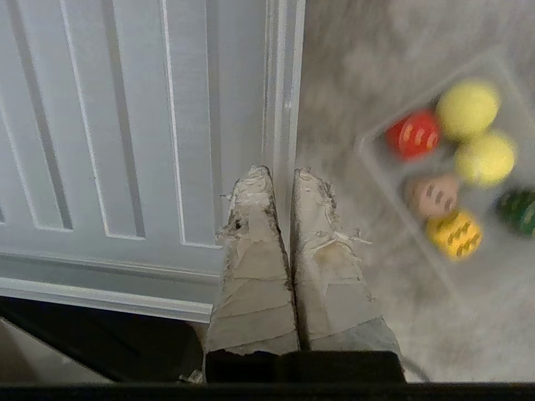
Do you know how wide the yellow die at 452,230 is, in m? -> It measures about 0.057m.
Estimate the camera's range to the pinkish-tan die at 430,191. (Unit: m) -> Somewhere near 0.436m.
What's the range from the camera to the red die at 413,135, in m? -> Around 0.416m.
